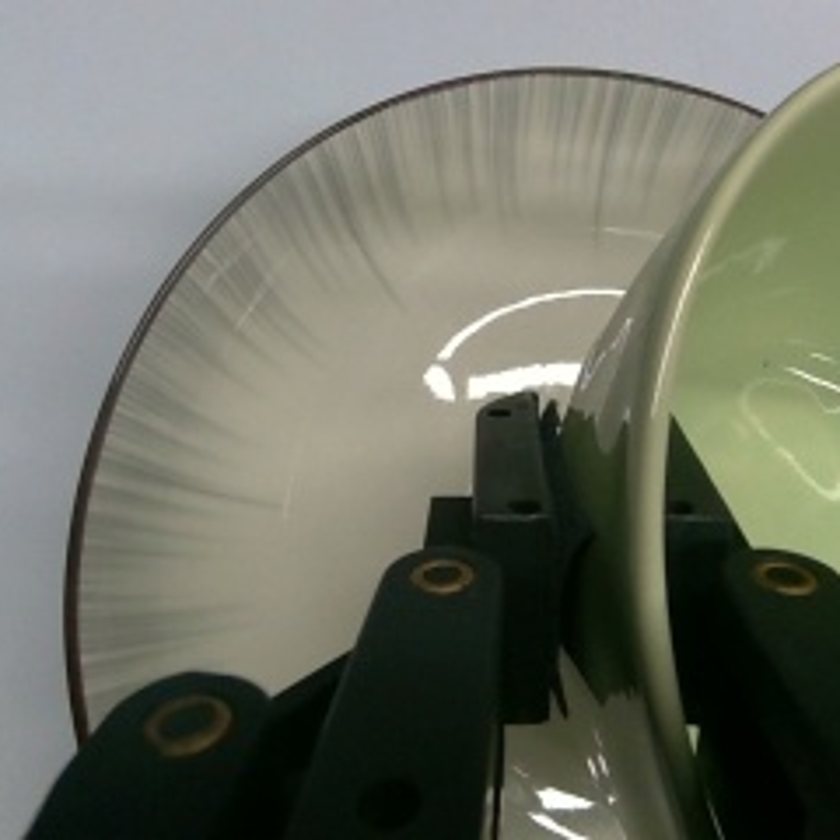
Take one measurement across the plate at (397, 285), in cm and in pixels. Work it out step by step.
Real span ~ 13.5 cm
Opposite edges: (70, 678), (591, 73)
Span in the image = sqrt((591 - 70)**2 + (678 - 73)**2) = 798 px
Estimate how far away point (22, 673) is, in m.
0.124
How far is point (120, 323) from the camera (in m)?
0.141
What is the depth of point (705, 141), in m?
0.156
